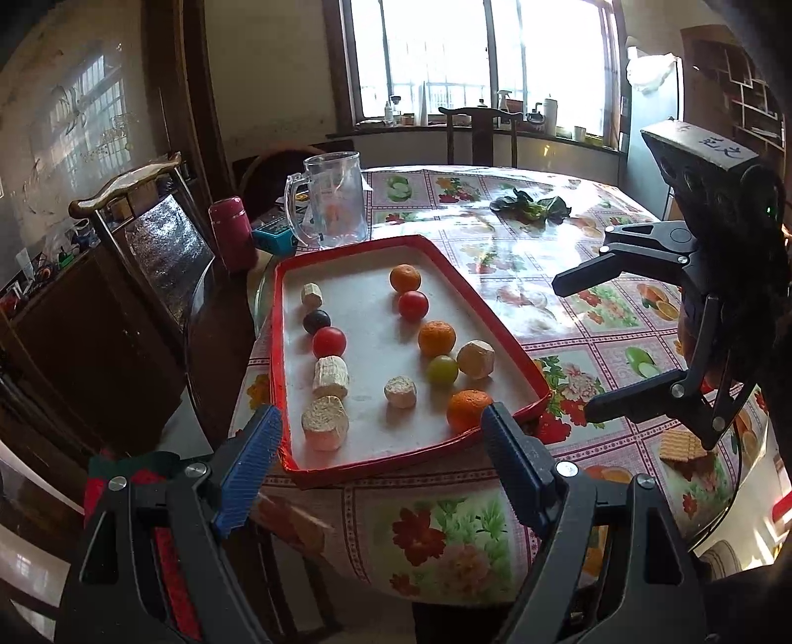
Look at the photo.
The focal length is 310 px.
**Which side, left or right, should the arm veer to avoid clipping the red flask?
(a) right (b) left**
a

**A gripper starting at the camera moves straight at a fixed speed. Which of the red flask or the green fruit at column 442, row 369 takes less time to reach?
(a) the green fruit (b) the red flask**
a

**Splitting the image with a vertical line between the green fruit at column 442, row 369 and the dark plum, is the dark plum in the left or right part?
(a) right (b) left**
b

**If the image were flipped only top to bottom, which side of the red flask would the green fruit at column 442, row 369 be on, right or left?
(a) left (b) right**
b

